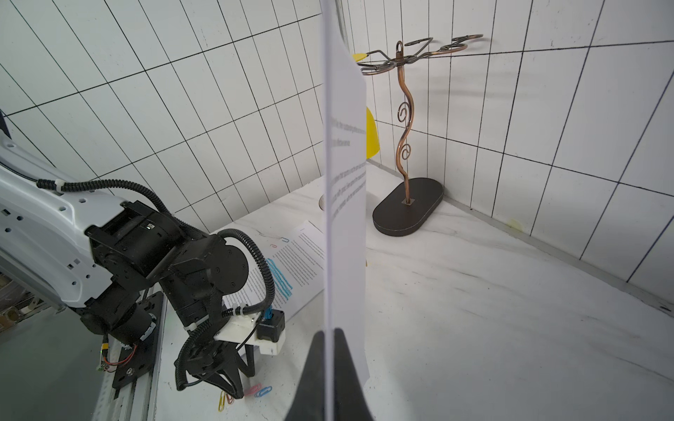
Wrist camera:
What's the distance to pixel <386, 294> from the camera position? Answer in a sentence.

Seen from the camera, pixel <386, 294> lies at a depth of 17.4 in.

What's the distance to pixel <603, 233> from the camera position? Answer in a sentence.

Seen from the camera, pixel <603, 233> lies at a depth of 14.5 in.

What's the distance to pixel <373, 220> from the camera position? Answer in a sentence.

Seen from the camera, pixel <373, 220> lies at a depth of 22.9 in.

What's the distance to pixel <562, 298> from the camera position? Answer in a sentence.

Seen from the camera, pixel <562, 298> lies at a depth of 14.4 in.

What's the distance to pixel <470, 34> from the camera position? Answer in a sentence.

Seen from the camera, pixel <470, 34> lies at a depth of 16.7 in.

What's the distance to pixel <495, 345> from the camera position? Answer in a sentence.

Seen from the camera, pixel <495, 345> lies at a depth of 13.3 in.

